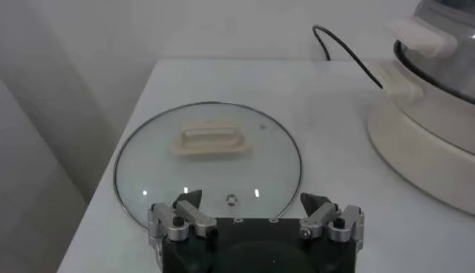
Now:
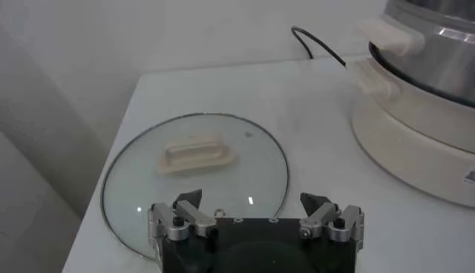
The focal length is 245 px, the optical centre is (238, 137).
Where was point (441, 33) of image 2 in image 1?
[473, 37]
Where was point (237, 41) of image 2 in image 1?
[257, 35]
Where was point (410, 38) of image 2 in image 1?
[441, 40]
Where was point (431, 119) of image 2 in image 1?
[454, 124]
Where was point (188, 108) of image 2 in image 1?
[204, 96]
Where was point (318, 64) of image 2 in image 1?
[336, 65]
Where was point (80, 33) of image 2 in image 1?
[103, 13]
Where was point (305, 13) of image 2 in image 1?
[328, 14]
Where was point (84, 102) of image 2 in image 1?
[100, 82]
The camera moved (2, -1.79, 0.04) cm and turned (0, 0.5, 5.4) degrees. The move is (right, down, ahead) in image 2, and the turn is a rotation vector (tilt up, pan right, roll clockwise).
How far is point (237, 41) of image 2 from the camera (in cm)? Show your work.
Match in image 1: (257, 35)
Lens distortion: small
With the camera's turn undone = (257, 35) rotated by (0, -0.5, -5.4) degrees = (245, 34)
Parallax in x = 245 - 237 = 8 px, too small to triangulate
Depth by eye ~ 60.3 cm
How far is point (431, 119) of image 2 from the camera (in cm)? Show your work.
Match in image 1: (454, 124)
Lens distortion: small
With the camera's turn undone = (454, 124) rotated by (0, -0.5, -5.4) degrees = (448, 104)
Parallax in x = 448 - 431 = 17 px
Pixels from centre = 448 - 238 = 210 px
Depth = (focal length * move right - pixels from centre * move ahead) / parallax = (245 * 2 - 210 * 0.04) / 17 = (490 - 8.4) / 17 = 481.6 / 17 = 28.3 cm
